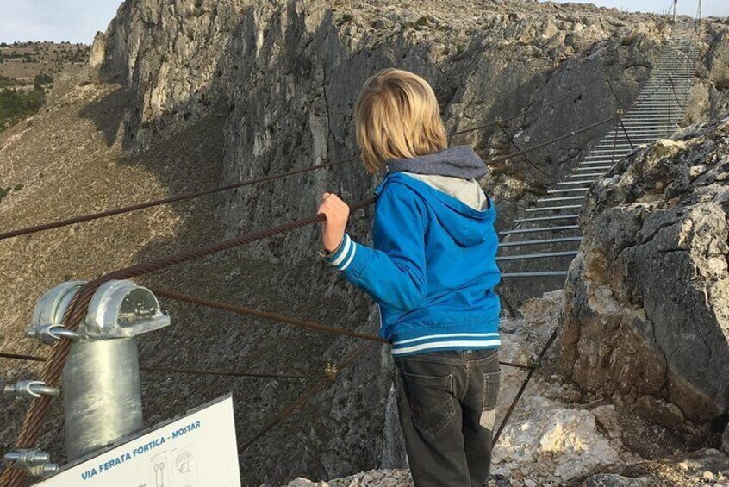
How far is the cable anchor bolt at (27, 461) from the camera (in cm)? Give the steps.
Edge pixels: (9, 451), (55, 472)
True size ≈ 12.1 cm
Size in pixels = √((55 − 9)² + (472 − 451)²) = 51 px
Focal length ≈ 550 px
Depth = focal length × true size ÷ size in pixels = 550 × 12.1 ÷ 51 = 130.5 cm
